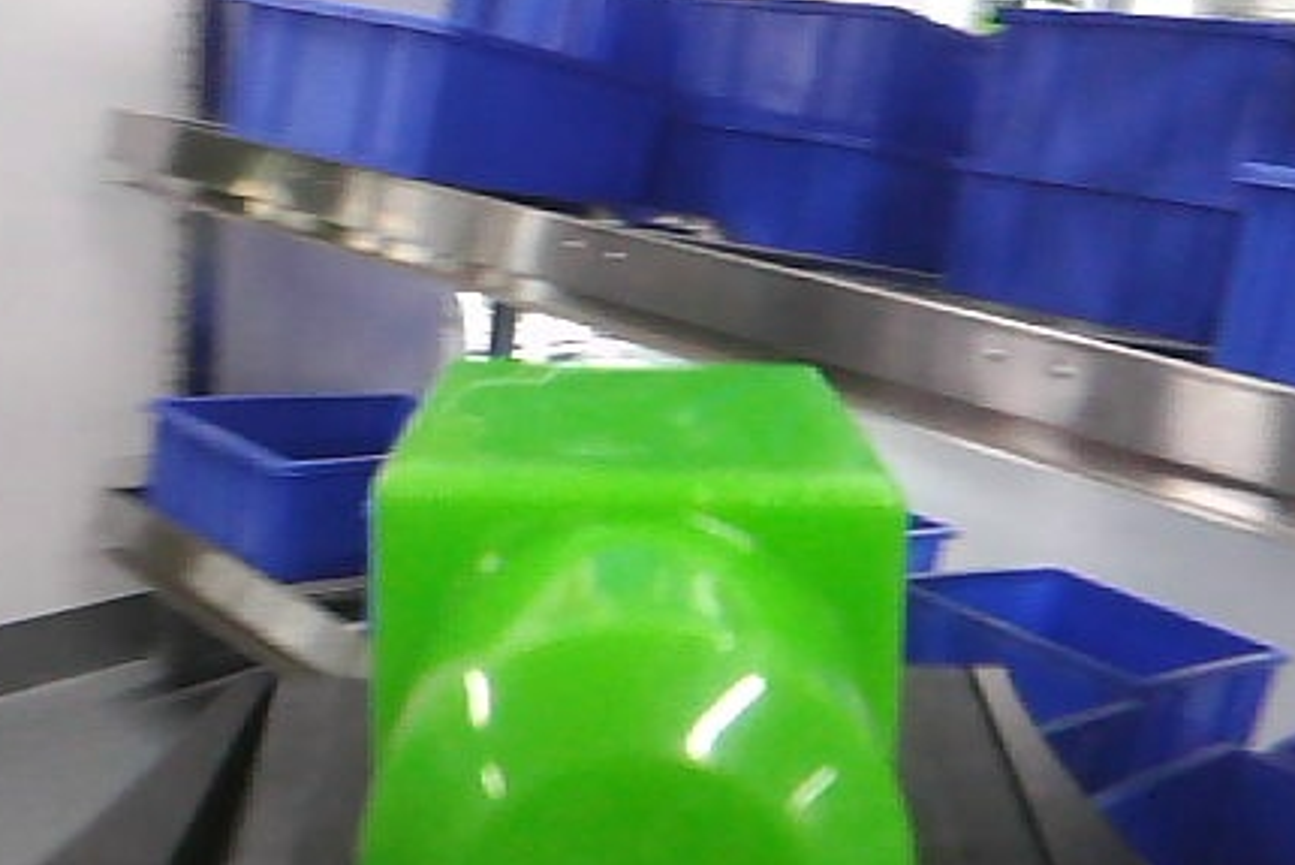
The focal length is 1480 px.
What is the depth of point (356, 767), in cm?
10.4
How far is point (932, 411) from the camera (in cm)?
113.3
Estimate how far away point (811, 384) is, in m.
0.126
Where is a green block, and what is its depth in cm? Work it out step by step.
Position in the image: (636, 688)
Endpoints: (371, 747), (895, 747)
Apparent size = 895 - 371 = 524 px
Real size ~ 3.1 cm
Distance = focal length * real size / apparent size = 1480 * 3.1 / 524 = 8.8 cm
